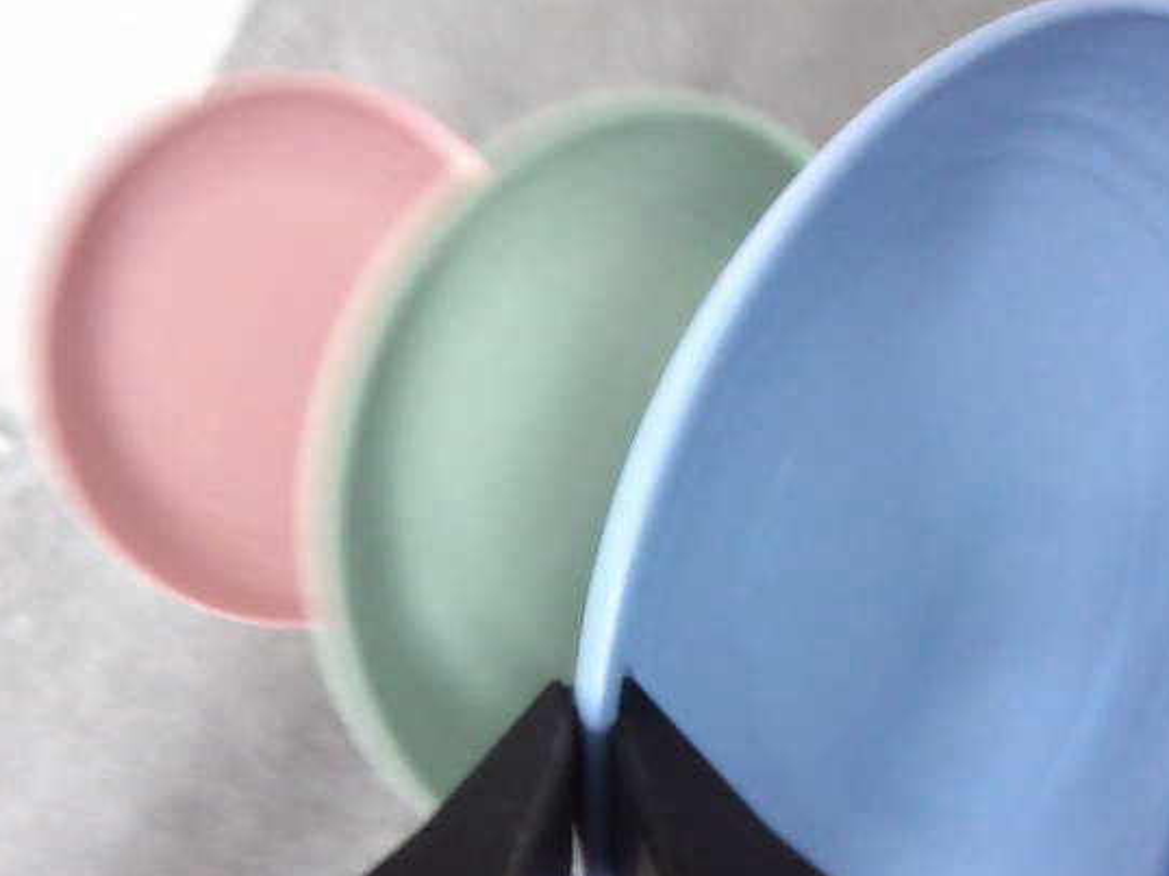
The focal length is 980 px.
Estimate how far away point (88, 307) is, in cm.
33.2
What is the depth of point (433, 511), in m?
0.231
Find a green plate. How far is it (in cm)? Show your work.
Location: (476, 427)
Endpoints: (354, 737), (648, 92)
Size in the image = sqrt((648 - 354)**2 + (737 - 92)**2) = 709 px
Real size ~ 16.2 cm
Depth = focal length * real size / size in the image = 980 * 16.2 / 709 = 22.4 cm
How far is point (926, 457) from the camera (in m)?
0.165
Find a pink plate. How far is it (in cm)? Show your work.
Location: (211, 259)
Endpoints: (130, 560), (323, 78)
Size in the image = sqrt((323 - 130)**2 + (560 - 78)**2) = 519 px
Real size ~ 18.0 cm
Depth = focal length * real size / size in the image = 980 * 18.0 / 519 = 34.0 cm
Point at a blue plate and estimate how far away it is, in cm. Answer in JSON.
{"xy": [931, 568], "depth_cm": 17.1}
